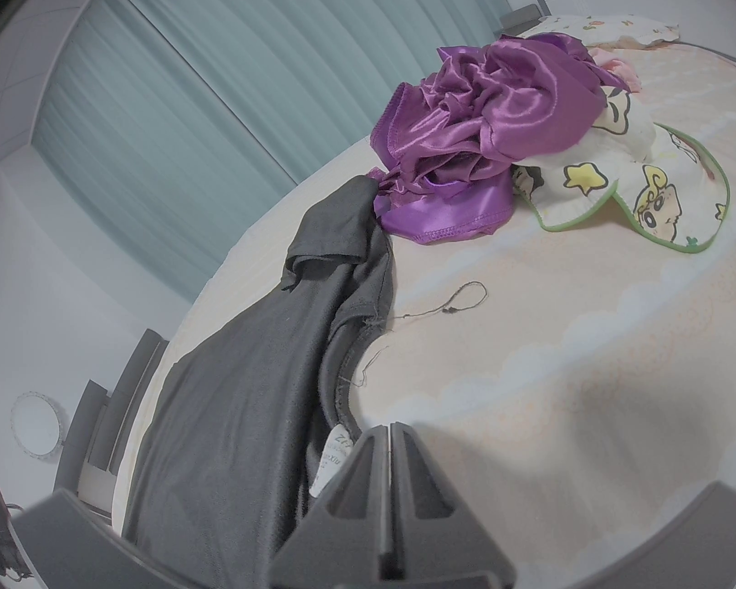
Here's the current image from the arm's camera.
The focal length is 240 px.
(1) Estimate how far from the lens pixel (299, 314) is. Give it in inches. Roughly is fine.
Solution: approx. 8in
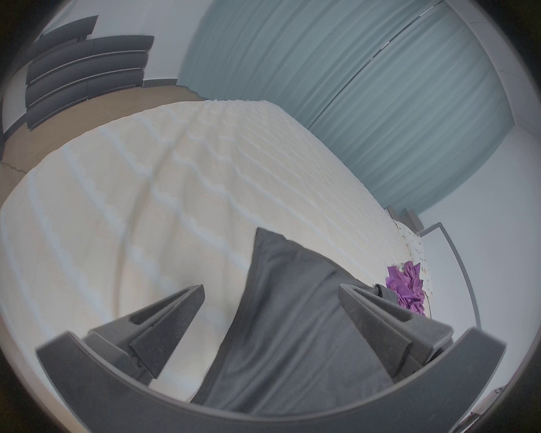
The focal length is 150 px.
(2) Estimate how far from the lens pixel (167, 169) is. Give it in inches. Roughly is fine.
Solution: approx. 7in
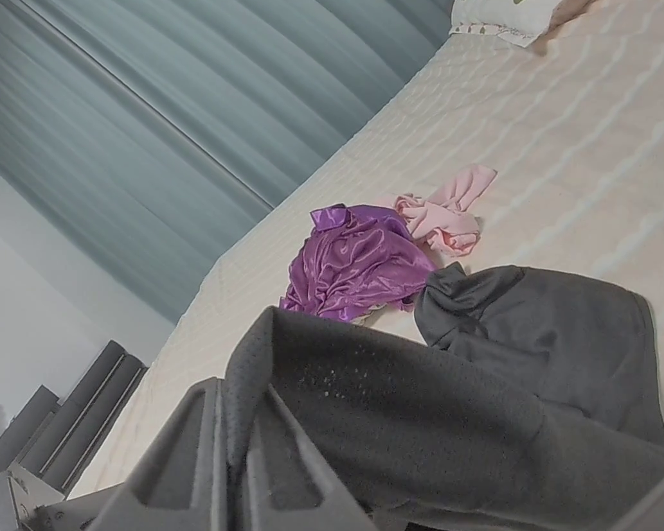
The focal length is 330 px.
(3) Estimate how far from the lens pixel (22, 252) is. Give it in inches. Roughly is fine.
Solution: approx. 75in
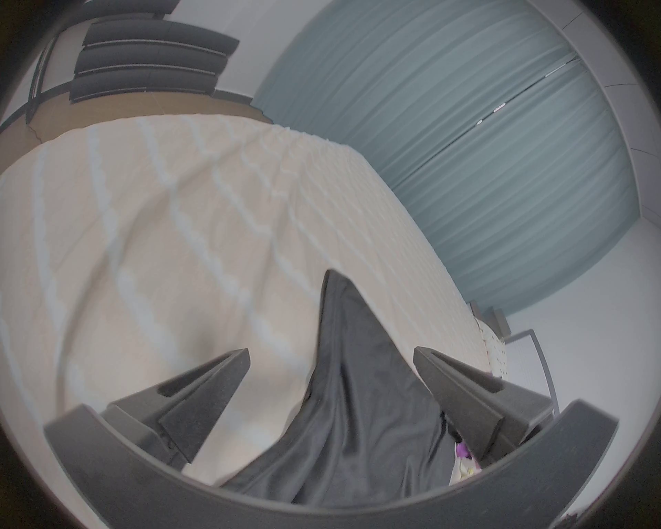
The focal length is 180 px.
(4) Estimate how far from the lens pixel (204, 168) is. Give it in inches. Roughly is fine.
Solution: approx. 7in
